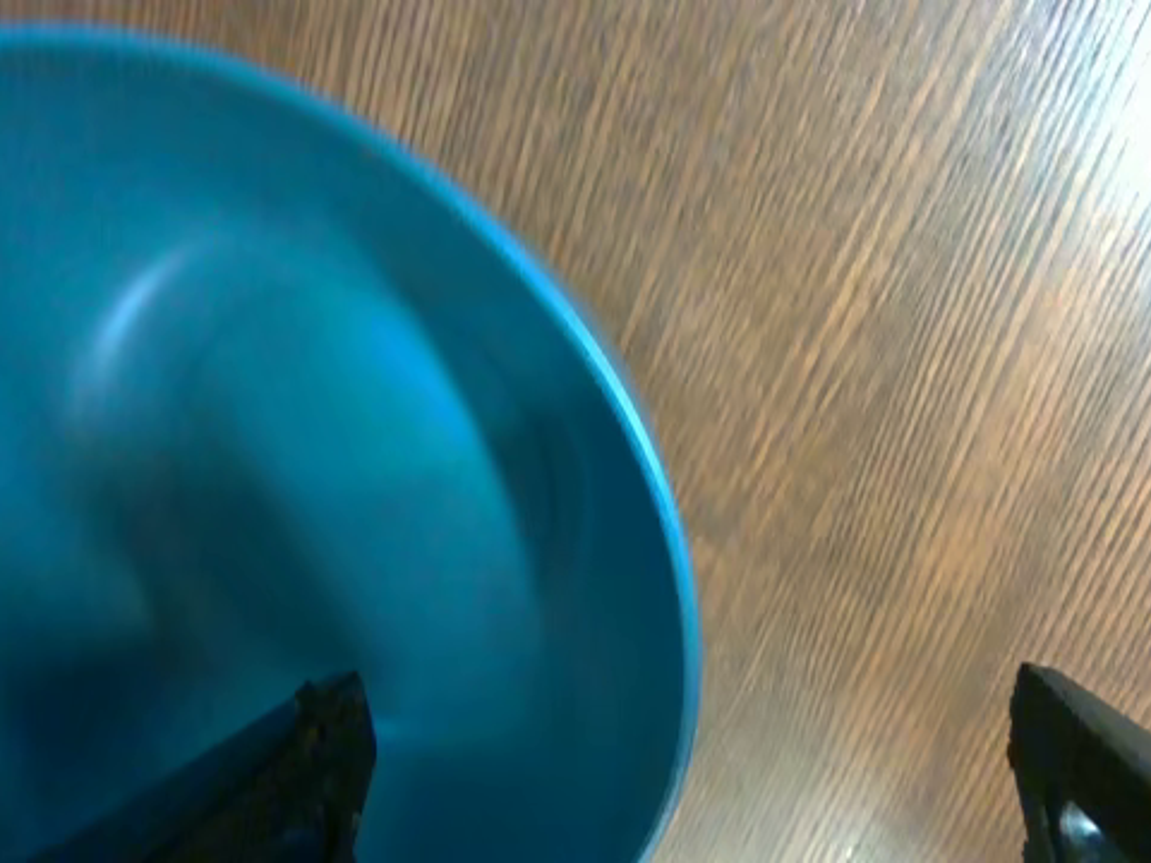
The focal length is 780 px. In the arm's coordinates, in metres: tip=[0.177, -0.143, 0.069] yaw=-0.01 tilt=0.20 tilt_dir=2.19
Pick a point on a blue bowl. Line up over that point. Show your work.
Blue bowl: at (286, 471)
Spot straight below the gripper: (715, 491)
Offset right in the picture ≈ -0.098 m
Offset up in the picture ≈ 0.002 m
Picture right, in the arm's axes = (cos(yaw), sin(yaw)) = (cos(-0.01), sin(-0.01)) = (1.000, -0.010)
Picture up, in the arm's axes = (-sin(yaw), cos(yaw)) = (0.010, 1.000)
Move = offset right · picture right + offset up · picture up = -0.098 · (1.000, -0.010) + 0.002 · (0.010, 1.000) = (-0.098, 0.003) m
New position = tip + move = (0.177, -0.143) + (-0.098, 0.003) = (0.079, -0.140) m
Length of the move = √((-0.098)² + 0.003²) = 0.098 m
Lined up to begin with (within 0.02 m)? 0.098 ≥ 0.02, so no
